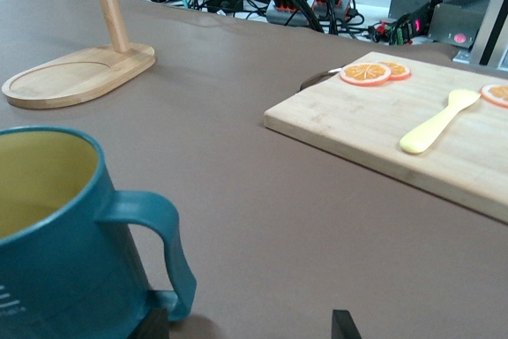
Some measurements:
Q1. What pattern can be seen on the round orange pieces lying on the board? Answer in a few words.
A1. citrus slice segments

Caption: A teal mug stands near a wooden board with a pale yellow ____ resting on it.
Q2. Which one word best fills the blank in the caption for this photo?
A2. spoon

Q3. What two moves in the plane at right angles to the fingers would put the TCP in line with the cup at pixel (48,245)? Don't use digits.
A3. left by seven centimetres and up by five centimetres

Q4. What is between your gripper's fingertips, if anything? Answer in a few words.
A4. nothing but the tabletop

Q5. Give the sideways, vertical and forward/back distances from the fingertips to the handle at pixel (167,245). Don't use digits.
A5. left by three centimetres, up by five centimetres and back by two centimetres

